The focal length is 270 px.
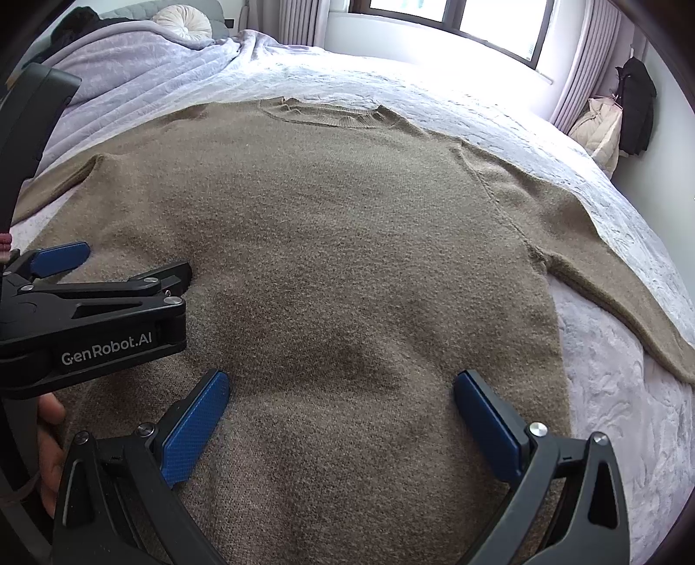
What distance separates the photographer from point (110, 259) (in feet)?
0.39

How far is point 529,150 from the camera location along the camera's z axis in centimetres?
31.4

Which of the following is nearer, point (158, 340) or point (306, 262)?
point (158, 340)

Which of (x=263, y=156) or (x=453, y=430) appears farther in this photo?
(x=263, y=156)

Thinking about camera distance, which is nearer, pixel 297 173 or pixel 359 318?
pixel 359 318

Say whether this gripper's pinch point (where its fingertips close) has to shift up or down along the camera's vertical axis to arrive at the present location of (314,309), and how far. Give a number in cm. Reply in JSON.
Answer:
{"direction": "up", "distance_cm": 3.1}

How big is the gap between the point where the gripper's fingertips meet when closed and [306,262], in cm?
5.6

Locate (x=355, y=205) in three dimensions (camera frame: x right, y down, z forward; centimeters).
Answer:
(1.0, -5.7, 16.1)

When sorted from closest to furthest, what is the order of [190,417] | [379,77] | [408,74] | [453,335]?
[190,417] → [453,335] → [379,77] → [408,74]

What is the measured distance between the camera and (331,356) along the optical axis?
0.354ft

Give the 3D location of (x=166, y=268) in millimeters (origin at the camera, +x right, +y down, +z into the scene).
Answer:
(-85, -14, 113)

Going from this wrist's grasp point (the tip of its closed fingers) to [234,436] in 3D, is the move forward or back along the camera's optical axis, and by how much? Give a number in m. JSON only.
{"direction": "back", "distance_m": 0.040}

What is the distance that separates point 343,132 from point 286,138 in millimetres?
57

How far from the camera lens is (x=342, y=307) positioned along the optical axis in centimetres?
11.8

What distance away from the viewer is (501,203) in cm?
18.7

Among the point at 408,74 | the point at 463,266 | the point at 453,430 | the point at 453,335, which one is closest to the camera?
the point at 453,430

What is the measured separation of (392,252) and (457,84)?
3.260 ft

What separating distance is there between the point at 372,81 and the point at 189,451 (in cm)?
65.9

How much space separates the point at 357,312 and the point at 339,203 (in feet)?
0.25

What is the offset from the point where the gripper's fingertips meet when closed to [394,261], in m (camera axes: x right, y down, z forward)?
(0.027, -0.055, 0.006)

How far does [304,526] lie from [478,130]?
474mm

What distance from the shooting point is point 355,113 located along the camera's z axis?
269 mm

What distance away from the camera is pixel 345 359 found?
107 mm

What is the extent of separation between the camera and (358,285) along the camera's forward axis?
0.12m

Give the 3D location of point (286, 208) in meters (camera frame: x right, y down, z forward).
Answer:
(-0.031, -0.053, 0.154)

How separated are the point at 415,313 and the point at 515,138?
455 mm

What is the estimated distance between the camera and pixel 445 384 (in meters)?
0.10
